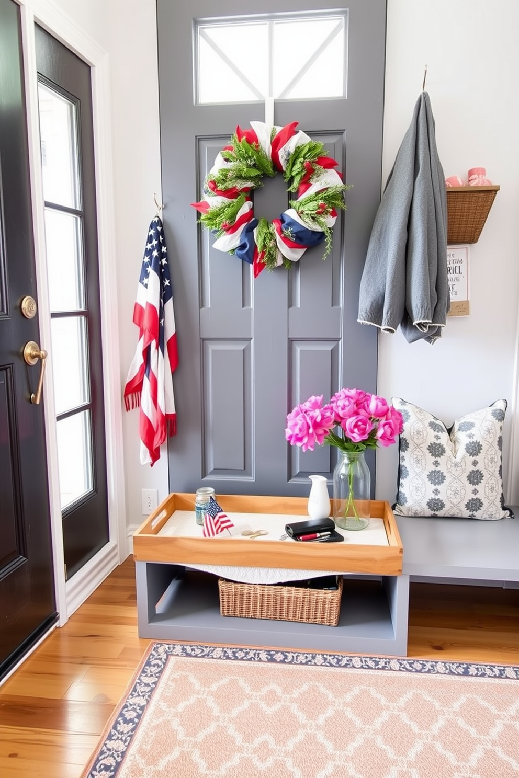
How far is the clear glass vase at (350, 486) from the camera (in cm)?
206.2
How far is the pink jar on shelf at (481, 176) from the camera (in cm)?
205.3
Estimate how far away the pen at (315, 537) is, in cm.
193.0
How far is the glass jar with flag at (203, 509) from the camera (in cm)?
215.0
